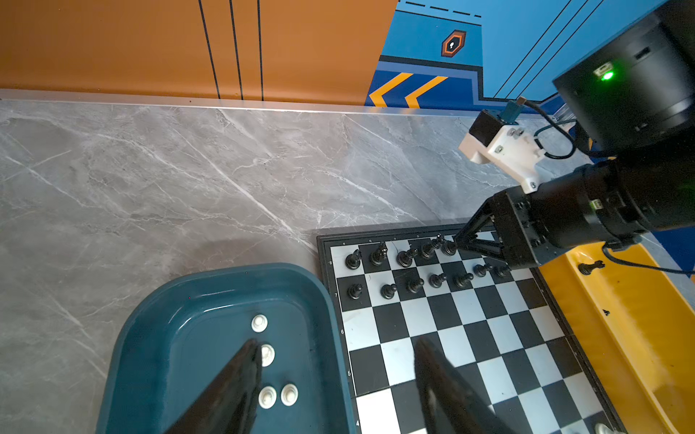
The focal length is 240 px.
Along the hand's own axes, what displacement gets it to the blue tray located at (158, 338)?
Left 15.9 centimetres, down 10.3 centimetres, forward 8.7 centimetres

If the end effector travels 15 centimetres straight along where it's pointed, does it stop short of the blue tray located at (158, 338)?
No

